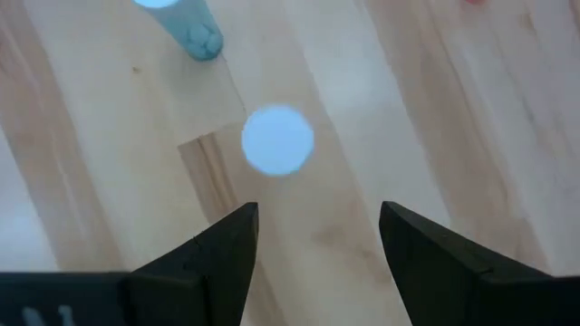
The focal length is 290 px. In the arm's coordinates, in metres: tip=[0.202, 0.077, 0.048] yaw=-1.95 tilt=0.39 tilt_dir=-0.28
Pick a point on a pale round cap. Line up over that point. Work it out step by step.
Pale round cap: at (278, 139)
Spot straight below the gripper: (318, 201)
Error right in the picture ≈ -0.016 m
Error up in the picture ≈ 0.028 m
Picture right, in the arm's axes = (cos(yaw), sin(yaw)) = (cos(-1.95), sin(-1.95)) = (-0.370, -0.929)
Picture up, in the arm's axes = (-sin(yaw), cos(yaw)) = (0.929, -0.370)
Move = error right × picture right + error up × picture up = -0.016 × (-0.370, -0.929) + 0.028 × (0.929, -0.370) = (0.032, 0.005) m
New position = tip + move = (0.202, 0.077) + (0.032, 0.005) = (0.234, 0.082) m
Distance to move = √(0.032² + 0.005²) = 0.032 m
Lined up before the move (within 0.02 m)? 0.032 ≥ 0.02, so no
